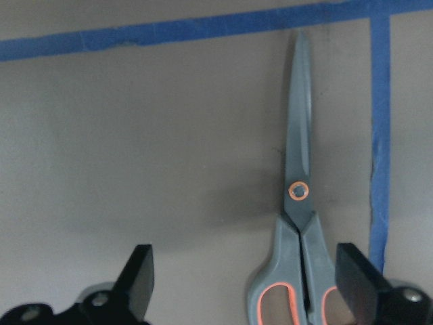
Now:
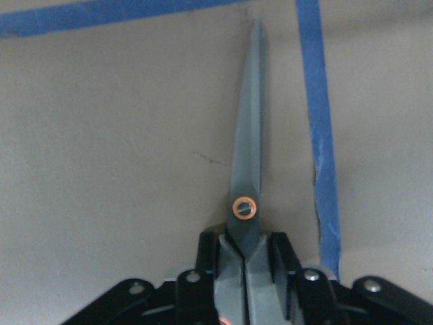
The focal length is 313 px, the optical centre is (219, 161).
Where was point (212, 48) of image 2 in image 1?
[297, 61]
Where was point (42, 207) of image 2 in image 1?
[145, 187]
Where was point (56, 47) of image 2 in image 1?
[168, 55]
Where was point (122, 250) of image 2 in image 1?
[206, 225]
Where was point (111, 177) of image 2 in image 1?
[203, 165]
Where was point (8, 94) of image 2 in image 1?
[125, 92]
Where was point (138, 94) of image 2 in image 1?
[231, 97]
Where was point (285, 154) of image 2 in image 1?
[349, 152]
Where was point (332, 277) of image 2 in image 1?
[380, 258]
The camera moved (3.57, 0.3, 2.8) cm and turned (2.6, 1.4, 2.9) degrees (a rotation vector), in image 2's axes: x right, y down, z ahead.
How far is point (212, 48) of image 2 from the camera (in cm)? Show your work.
Same point in image 1: (297, 61)
Lens distortion: small
Corrected for the turn = (297, 61) rotated by (-2.6, -1.4, -2.9) degrees = (283, 73)
Shift in x = 283 - 212 = 71 px
Pixels from centre = 283 - 219 = 64 px
Depth = (focal length * move right - pixels from centre * move ahead) / shift = (313 * 3.57 - 64 * 2.8) / 71 = (1117.41 - 179.2) / 71 = 938.21 / 71 = 13.2 cm
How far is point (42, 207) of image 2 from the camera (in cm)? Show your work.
Same point in image 1: (145, 187)
Lens distortion: small
Corrected for the turn = (145, 187) rotated by (-2.6, -1.4, -2.9) degrees = (138, 206)
Shift in x = 138 - 42 = 96 px
Pixels from centre = 138 - 219 = -81 px
Depth = (focal length * move right - pixels from centre * move ahead) / shift = (313 * 3.57 - (-81) * 2.8) / 96 = (1117.41 - (-226.8)) / 96 = 1344.21 / 96 = 14.0 cm
